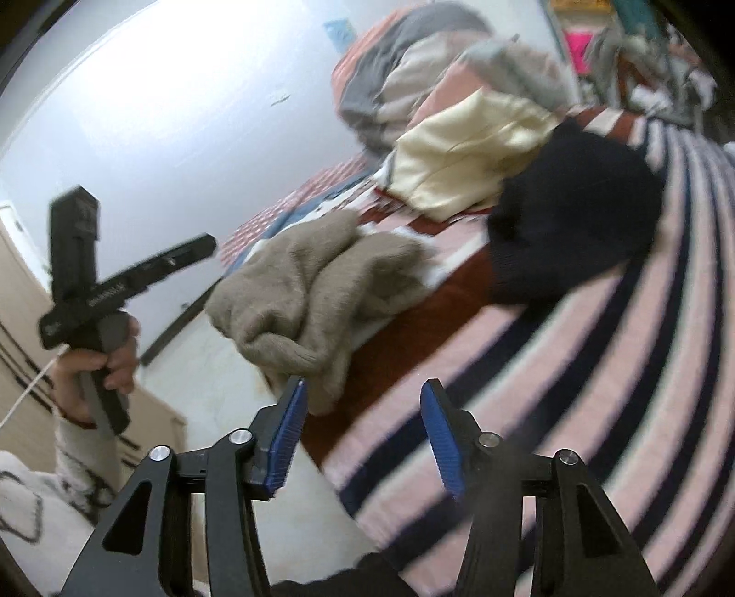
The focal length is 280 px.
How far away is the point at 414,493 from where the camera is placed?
0.188 metres

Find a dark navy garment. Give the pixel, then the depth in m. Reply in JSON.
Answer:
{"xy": [574, 221], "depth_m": 0.239}

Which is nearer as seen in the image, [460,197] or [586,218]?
[586,218]

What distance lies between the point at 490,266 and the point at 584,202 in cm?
14.7

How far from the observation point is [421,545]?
0.154 metres

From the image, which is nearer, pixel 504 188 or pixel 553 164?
pixel 553 164

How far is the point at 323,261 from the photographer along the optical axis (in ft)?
0.971

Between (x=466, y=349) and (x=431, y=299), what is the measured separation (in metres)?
0.084

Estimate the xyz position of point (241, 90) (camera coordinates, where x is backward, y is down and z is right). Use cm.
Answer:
(-143.1, -160.5, -85.4)

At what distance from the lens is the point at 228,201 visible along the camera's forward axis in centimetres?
175.3

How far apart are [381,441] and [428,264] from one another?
0.747 ft

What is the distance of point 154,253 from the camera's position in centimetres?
158.7

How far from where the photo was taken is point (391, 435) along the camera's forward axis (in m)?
0.233

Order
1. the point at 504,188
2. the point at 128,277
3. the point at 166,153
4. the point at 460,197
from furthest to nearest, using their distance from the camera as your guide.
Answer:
the point at 166,153
the point at 460,197
the point at 504,188
the point at 128,277

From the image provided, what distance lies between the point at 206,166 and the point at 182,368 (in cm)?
138.1

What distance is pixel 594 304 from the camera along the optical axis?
0.216m

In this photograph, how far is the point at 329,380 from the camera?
0.804ft

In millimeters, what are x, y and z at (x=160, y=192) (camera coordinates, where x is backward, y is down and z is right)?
(-1451, -825, -1373)
